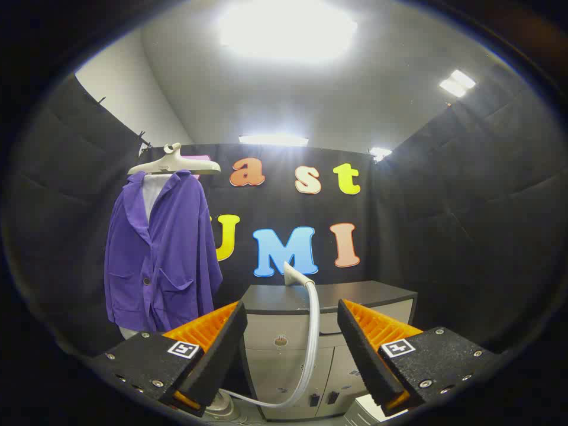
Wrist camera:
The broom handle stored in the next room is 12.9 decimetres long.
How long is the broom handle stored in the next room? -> The broom handle is 12.9 decimetres long.
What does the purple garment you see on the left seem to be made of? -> Fabric
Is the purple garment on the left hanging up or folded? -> It is hanging up on a hanger.
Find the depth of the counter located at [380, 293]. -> 0.52 m
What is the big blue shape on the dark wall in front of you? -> A letter M
